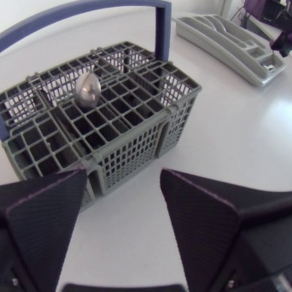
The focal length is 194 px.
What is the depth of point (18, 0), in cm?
42.8
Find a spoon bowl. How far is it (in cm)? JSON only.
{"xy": [87, 87], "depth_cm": 17.8}
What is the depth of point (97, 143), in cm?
17.4
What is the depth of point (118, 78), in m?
0.219
